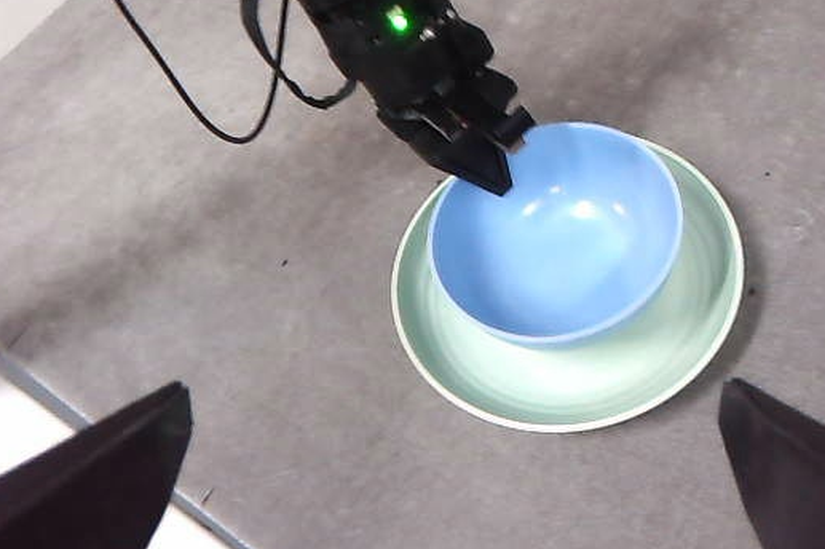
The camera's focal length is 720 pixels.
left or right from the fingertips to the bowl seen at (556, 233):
Right
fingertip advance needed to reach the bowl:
12.0 inches
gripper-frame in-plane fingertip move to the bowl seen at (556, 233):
2.4 inches to the right, 3.5 inches down
